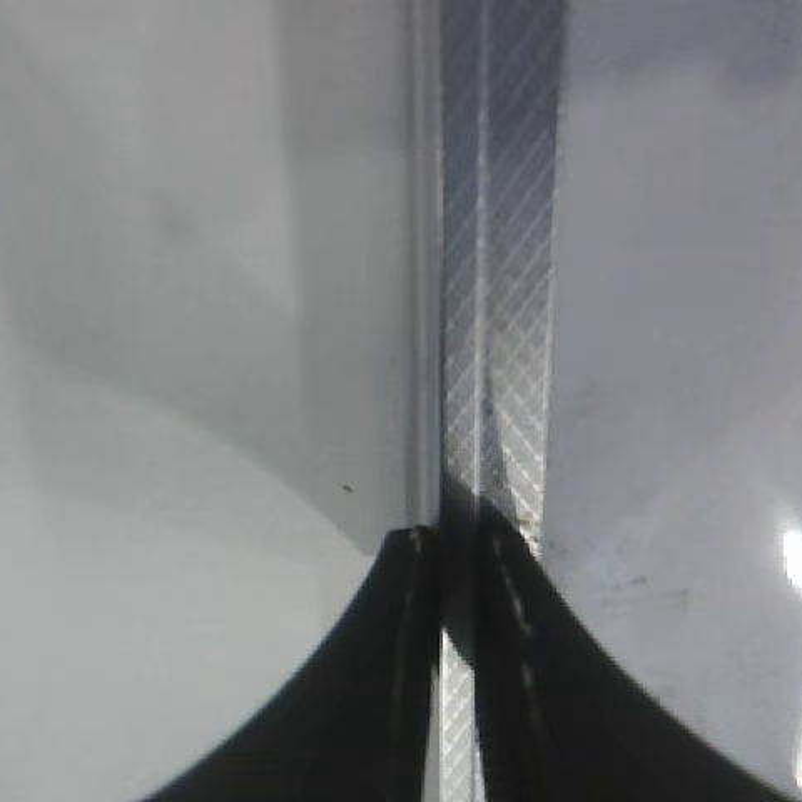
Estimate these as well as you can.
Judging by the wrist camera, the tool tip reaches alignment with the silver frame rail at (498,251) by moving up.
